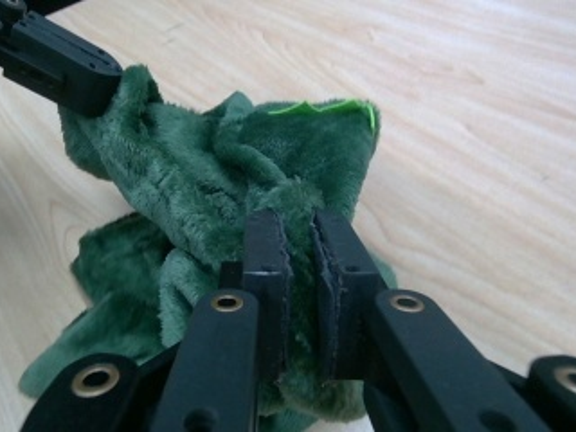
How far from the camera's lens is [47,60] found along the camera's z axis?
143 millimetres

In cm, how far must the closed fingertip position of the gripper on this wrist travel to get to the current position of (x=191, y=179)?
4.1

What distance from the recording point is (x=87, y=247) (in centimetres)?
19.9

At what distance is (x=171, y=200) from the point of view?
11.8 centimetres

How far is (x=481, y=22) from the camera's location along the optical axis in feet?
1.141

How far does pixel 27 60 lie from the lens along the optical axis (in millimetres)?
140

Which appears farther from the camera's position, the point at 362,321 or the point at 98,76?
the point at 98,76

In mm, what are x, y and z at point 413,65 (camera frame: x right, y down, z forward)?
(97, -118, 314)

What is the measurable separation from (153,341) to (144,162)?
0.081 m

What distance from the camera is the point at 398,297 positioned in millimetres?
71

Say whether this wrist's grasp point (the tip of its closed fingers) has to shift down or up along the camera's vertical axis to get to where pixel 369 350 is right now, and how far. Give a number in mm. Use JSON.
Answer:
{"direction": "down", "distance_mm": 18}

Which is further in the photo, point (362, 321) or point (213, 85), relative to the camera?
point (213, 85)

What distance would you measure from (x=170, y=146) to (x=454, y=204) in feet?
0.527

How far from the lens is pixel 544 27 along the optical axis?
336 millimetres

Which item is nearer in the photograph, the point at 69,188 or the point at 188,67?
the point at 69,188

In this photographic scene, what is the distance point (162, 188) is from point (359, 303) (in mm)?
78

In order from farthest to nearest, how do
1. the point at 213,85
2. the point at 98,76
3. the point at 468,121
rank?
1. the point at 213,85
2. the point at 468,121
3. the point at 98,76

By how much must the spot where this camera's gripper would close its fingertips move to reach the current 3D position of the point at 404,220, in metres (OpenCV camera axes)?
(0.063, -0.004, 0.108)

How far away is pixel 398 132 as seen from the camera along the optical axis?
0.266 metres

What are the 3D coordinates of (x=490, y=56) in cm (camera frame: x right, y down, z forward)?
(15.6, -12.4, 31.4)

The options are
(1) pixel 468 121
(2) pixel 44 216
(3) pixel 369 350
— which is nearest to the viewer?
(3) pixel 369 350

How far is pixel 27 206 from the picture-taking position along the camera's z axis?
0.241 m

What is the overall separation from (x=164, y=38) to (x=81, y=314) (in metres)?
0.282

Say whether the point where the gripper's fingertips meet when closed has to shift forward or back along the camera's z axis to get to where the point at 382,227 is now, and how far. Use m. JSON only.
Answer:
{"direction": "forward", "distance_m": 0.106}

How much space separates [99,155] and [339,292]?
13.3cm

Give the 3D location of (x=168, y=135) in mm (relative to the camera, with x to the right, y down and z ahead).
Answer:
(-48, -32, 152)

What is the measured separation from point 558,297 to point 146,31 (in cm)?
39.6
